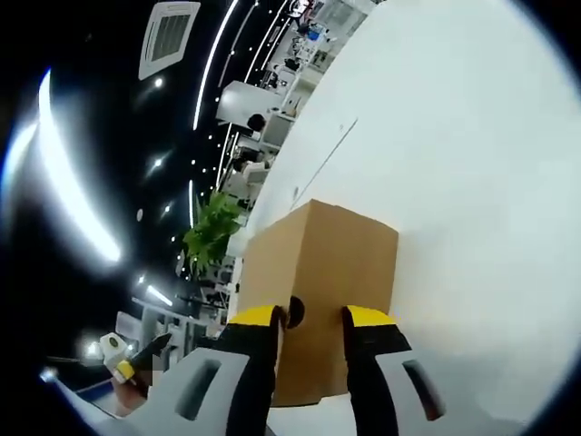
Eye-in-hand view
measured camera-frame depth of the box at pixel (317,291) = 11.4 cm
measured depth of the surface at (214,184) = 578.6 cm
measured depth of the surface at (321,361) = 9.9 cm
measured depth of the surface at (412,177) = 16.2 cm
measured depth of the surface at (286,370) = 8.9 cm
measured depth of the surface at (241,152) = 553.9 cm
